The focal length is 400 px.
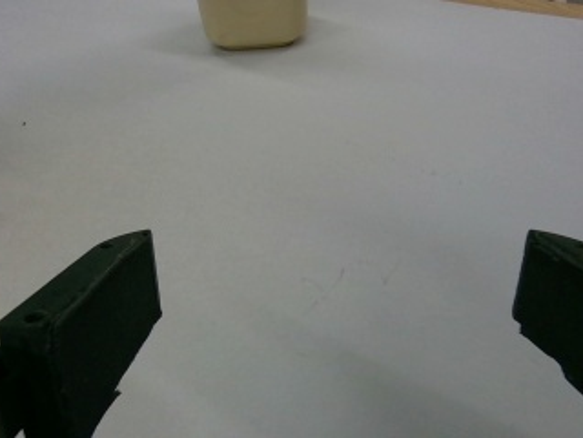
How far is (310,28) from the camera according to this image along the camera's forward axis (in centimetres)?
33.7

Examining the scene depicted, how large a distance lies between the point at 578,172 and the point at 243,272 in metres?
0.177

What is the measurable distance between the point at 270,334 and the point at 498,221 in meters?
0.116

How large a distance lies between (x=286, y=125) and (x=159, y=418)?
0.563ft

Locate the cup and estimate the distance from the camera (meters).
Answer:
[252, 22], 0.291 meters

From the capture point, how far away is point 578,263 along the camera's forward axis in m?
0.074

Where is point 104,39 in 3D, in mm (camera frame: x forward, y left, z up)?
(350, 164, 158)

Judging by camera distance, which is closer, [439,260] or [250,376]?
[250,376]

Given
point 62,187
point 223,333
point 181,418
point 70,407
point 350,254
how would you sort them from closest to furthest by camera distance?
point 70,407 < point 181,418 < point 223,333 < point 350,254 < point 62,187

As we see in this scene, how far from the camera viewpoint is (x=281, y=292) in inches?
6.48

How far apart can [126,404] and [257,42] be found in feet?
0.860

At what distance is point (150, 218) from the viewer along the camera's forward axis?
0.199m

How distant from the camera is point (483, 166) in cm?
20.7

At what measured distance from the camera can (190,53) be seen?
12.57 inches

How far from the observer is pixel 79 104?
0.910 ft

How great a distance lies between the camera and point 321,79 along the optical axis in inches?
10.95

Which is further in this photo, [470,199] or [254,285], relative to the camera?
[470,199]

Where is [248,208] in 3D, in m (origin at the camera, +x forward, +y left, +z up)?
(0.198, 0.021, 0.005)
